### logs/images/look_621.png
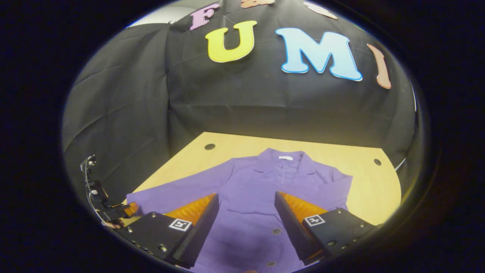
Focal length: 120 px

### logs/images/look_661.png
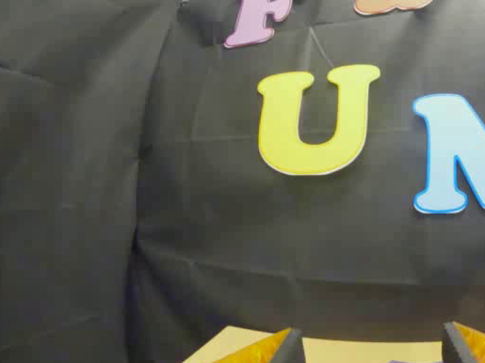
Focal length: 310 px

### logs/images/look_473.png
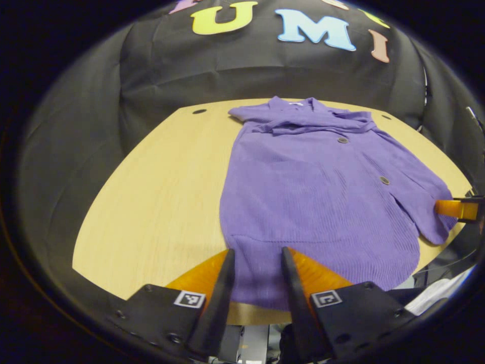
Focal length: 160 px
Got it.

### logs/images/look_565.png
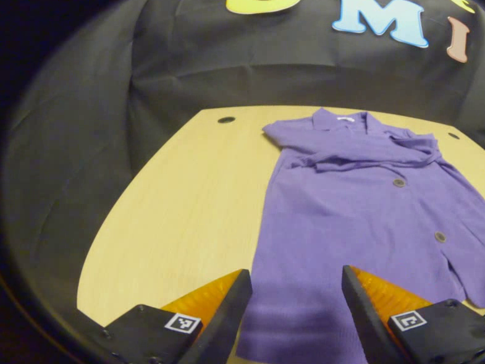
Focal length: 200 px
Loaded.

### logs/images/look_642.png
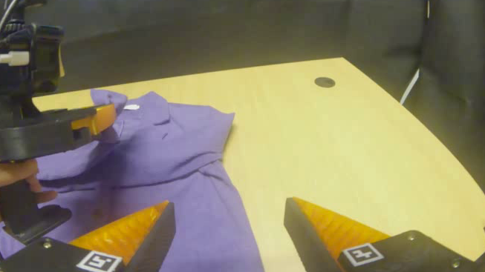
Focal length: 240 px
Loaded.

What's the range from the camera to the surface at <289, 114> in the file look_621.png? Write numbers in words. fifty centimetres
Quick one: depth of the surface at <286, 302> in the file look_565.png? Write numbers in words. seventeen centimetres
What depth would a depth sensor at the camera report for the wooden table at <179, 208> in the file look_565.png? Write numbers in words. thirty-three centimetres
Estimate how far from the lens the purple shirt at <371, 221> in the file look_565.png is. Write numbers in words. twenty-three centimetres
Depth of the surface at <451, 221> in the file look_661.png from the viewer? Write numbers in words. twenty-three centimetres
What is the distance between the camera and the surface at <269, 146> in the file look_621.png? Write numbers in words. fifty-one centimetres
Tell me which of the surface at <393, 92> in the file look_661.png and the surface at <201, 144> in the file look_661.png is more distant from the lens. the surface at <201, 144> in the file look_661.png
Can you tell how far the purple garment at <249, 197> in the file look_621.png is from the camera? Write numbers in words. twenty-nine centimetres
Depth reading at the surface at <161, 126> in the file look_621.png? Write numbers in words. seventy-six centimetres
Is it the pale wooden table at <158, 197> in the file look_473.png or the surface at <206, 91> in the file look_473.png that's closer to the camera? the pale wooden table at <158, 197> in the file look_473.png
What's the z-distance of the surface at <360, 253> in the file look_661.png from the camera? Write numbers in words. twenty-eight centimetres
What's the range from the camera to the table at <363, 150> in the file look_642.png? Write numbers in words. thirty-seven centimetres
